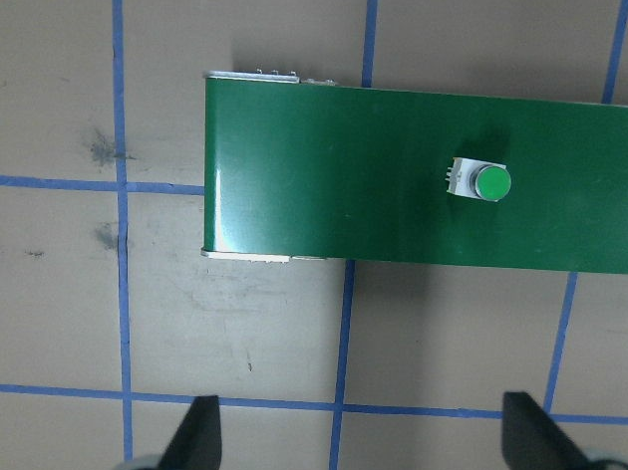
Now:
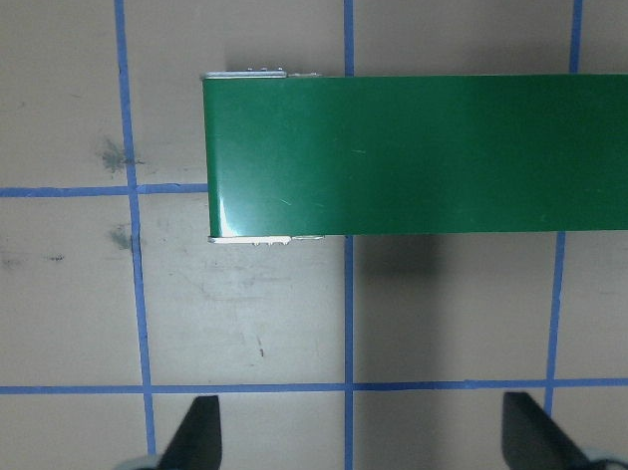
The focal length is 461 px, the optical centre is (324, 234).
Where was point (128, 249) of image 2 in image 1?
[113, 249]
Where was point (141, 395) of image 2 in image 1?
[119, 401]
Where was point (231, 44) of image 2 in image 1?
[239, 36]
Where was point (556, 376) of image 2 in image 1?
[553, 411]
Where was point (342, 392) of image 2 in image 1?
[331, 413]
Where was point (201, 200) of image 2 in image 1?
[196, 204]
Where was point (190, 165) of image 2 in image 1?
[186, 165]
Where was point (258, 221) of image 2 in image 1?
[256, 237]
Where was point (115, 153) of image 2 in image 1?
[104, 146]
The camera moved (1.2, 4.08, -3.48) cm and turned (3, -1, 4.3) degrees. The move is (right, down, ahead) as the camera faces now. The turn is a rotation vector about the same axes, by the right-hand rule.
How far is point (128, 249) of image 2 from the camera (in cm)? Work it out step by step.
Match in image 1: (113, 249)
Lens distortion: small
Without the rotation = (113, 249) rotated by (-3, 1, -4.3) degrees = (124, 288)
Shift in y = 288 - 249 = 39 px
Pixels from centre = 288 - 234 = 54 px
Depth = (focal length * move down - pixels from centre * move ahead) / shift = (461 * 4.08 - 54 * (-3.48)) / 39 = (1880.88 - (-187.92)) / 39 = 2068.8 / 39 = 53.0 cm
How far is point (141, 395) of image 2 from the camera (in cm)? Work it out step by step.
Match in image 1: (119, 401)
Lens distortion: small
Without the rotation = (119, 401) rotated by (-3, 1, -4.3) degrees = (138, 442)
Shift in y = 442 - 395 = 47 px
Pixels from centre = 442 - 234 = 208 px
Depth = (focal length * move down - pixels from centre * move ahead) / shift = (461 * 4.08 - 208 * (-3.48)) / 47 = (1880.88 - (-723.84)) / 47 = 2604.72 / 47 = 55.4 cm
